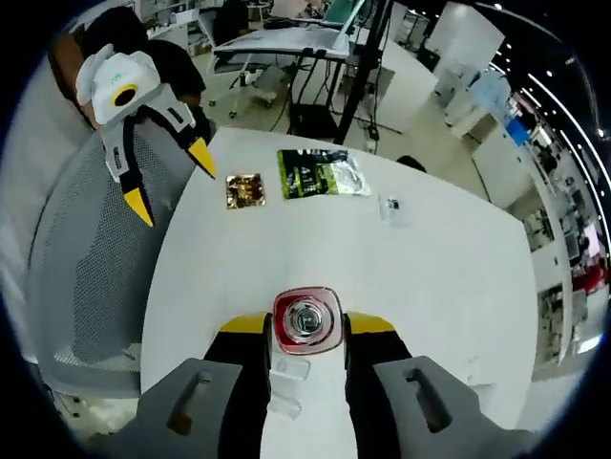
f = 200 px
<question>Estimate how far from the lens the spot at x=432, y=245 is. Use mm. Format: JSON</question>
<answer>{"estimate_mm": 333}</answer>
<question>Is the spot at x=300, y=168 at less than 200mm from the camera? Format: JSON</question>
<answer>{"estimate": false}</answer>
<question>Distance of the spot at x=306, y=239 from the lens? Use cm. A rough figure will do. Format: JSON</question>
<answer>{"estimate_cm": 30}</answer>
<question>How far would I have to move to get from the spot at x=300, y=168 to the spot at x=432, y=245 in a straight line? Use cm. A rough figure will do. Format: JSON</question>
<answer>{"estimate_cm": 29}</answer>
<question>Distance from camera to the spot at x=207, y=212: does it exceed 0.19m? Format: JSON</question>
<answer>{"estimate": true}</answer>
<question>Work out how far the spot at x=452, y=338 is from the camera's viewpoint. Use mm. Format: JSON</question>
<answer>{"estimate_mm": 255}</answer>
